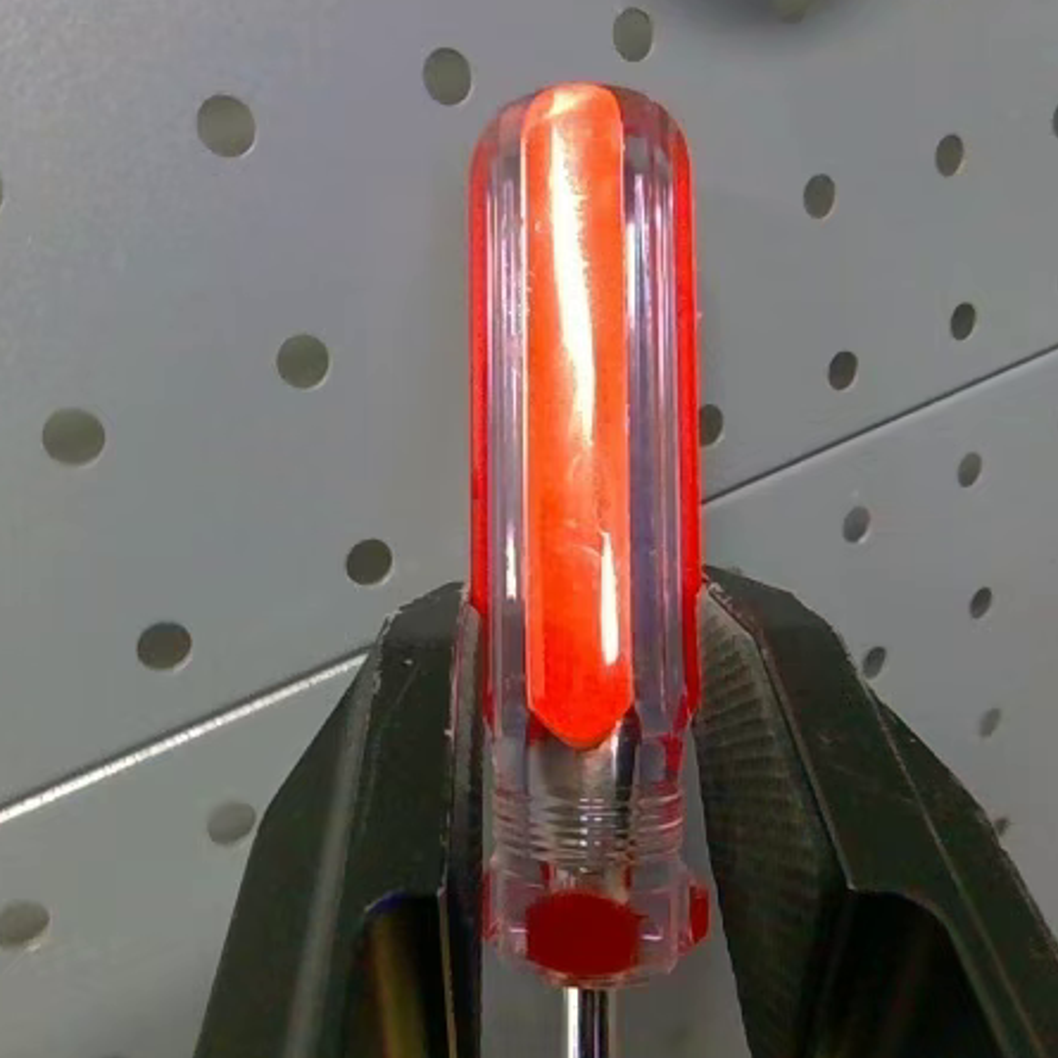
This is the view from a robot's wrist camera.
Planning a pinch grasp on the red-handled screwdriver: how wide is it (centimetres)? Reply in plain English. 2.4 cm, roughly.
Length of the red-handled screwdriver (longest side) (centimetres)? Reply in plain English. Approximately 8.7 cm.
